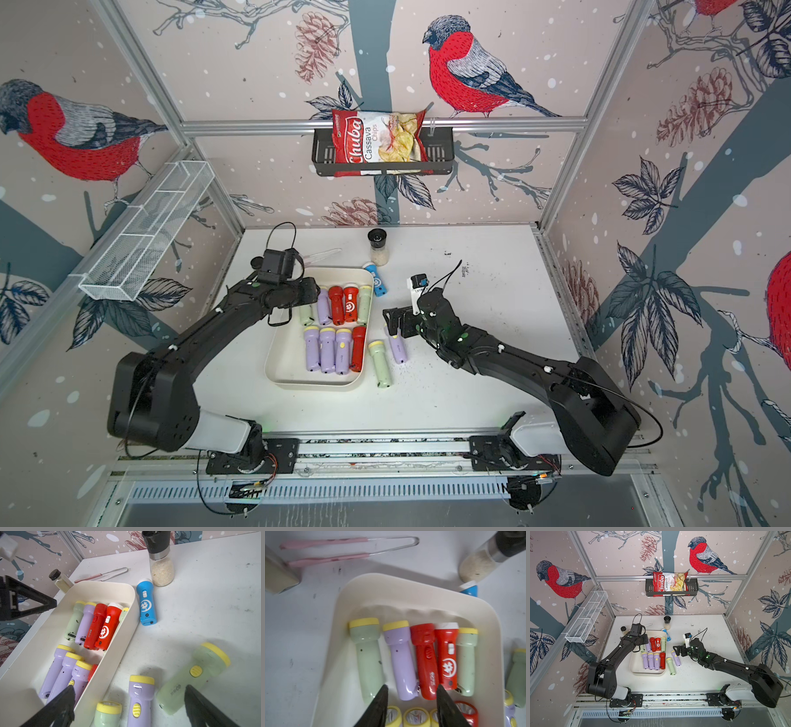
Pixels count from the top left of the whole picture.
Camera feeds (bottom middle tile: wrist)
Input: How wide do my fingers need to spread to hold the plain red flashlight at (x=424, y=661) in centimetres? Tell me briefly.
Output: roughly 3.4 cm
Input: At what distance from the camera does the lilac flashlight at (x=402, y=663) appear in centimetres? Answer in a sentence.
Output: That's 17.6 cm.
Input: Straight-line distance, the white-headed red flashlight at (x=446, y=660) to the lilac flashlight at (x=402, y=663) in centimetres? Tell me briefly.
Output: Best guess: 8.0 cm.
